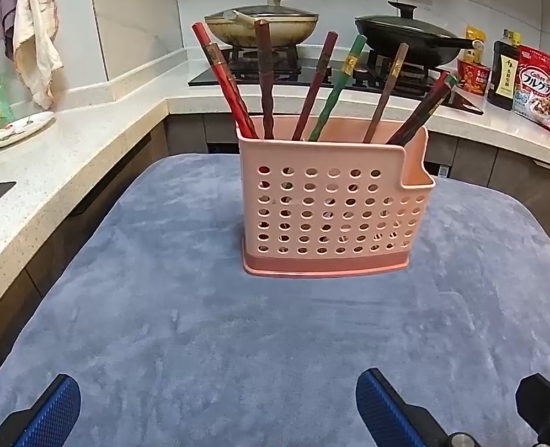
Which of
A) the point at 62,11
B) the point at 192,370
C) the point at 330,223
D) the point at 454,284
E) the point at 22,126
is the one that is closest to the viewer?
the point at 192,370

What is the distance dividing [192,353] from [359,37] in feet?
0.985

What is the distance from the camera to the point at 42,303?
0.954ft

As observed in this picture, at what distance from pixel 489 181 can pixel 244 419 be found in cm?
82.8

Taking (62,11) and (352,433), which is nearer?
(352,433)

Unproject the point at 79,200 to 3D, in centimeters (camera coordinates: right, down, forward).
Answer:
(-27.3, -4.1, 42.3)

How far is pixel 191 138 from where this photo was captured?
77.0 cm

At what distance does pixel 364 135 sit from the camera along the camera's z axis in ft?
1.062

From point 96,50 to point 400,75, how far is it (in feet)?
2.648

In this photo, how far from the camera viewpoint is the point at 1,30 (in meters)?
0.523

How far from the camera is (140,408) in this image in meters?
0.214

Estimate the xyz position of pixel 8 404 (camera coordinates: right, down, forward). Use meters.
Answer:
(-0.225, 0.151, 0.192)

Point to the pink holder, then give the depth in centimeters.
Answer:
[330,203], 29.6 centimeters

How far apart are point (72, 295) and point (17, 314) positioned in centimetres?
9.7

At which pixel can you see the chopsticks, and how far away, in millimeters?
(316, 81), 261 millimeters

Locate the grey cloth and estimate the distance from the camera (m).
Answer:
[214, 335], 0.276 m

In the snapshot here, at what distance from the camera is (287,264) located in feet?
1.101

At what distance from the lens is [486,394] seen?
0.234 meters

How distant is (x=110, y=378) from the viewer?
23.2 centimetres

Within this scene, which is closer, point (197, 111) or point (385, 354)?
point (385, 354)
